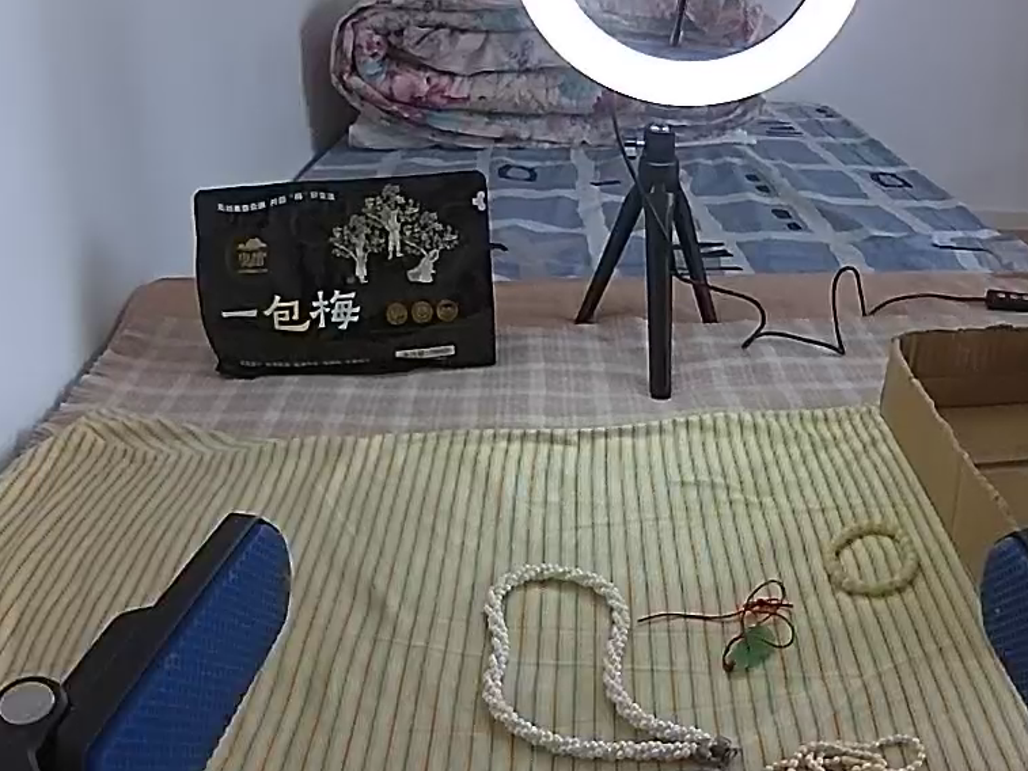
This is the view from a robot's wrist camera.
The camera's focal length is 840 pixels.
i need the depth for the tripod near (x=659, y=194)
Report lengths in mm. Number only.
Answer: 638
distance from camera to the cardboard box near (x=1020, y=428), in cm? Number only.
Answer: 56.4
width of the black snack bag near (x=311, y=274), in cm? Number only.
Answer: 14.6
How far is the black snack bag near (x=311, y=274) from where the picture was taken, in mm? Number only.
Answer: 610
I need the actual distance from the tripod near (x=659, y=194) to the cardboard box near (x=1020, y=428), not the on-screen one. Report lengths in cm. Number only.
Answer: 32.6
